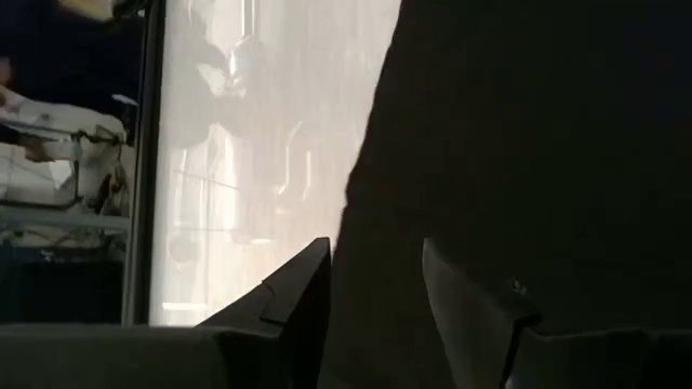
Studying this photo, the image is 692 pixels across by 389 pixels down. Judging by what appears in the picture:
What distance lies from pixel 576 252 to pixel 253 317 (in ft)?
0.513

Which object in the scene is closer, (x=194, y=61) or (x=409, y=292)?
(x=409, y=292)

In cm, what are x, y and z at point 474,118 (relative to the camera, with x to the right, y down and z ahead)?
(7.0, -4.5, 19.5)

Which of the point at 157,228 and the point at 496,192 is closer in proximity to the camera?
the point at 496,192

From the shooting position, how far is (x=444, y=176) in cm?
20.1

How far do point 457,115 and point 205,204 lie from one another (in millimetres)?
256

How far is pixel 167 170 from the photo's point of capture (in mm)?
400

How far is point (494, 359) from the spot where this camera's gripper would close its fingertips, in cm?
4.6

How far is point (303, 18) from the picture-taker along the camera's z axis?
0.294m

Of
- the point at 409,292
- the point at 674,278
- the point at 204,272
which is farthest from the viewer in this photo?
the point at 204,272

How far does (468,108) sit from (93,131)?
10.916 ft

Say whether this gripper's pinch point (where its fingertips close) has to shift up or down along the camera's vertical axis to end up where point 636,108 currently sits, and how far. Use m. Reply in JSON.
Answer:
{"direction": "up", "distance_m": 0.059}

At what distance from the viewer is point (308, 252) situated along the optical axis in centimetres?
9.4

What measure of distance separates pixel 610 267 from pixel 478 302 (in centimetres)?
11.6

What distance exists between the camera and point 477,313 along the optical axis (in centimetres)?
7.6

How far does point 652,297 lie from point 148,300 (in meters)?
0.432

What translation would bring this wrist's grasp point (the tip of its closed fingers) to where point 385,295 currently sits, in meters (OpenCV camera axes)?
(0.012, 0.040, 0.103)

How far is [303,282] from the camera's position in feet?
0.245

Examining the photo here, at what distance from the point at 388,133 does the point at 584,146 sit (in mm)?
108

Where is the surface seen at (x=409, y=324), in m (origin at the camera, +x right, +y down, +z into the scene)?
(0.035, 0.073, 0.201)

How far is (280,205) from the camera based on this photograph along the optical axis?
0.921 feet

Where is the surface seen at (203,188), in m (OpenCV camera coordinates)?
(-0.146, -0.010, 0.351)

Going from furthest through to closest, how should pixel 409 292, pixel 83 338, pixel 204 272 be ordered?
pixel 204 272
pixel 409 292
pixel 83 338

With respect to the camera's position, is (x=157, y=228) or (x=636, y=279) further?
(x=157, y=228)

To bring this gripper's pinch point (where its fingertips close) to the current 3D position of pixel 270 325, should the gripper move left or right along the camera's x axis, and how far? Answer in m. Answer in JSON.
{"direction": "left", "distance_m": 0.023}

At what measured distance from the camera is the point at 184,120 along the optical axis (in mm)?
388

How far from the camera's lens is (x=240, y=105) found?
33.0 cm
